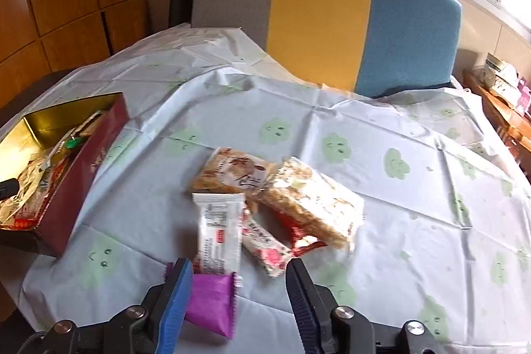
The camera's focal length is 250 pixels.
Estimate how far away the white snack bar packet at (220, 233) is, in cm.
23.2
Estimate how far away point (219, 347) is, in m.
0.18
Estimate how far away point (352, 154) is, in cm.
33.1
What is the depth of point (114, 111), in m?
0.33
